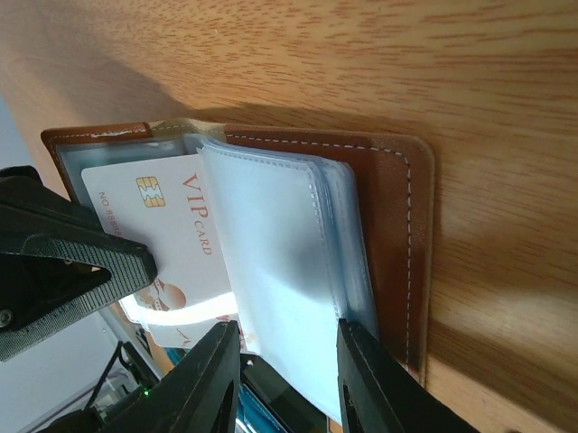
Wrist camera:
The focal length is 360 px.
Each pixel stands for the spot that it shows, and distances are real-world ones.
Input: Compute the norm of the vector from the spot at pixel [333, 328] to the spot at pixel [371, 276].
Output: roughly 1.8 centimeters
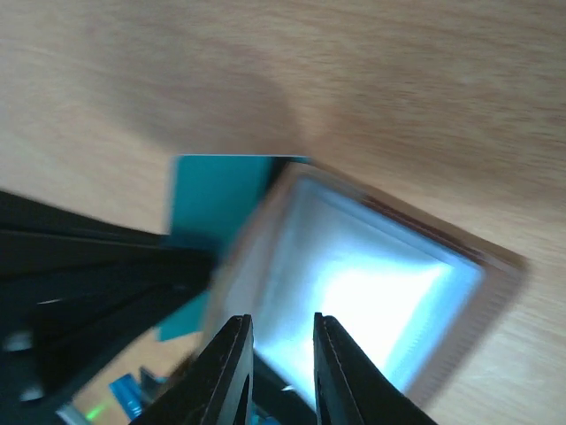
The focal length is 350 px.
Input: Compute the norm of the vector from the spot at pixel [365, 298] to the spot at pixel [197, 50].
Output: roughly 12.6 centimeters
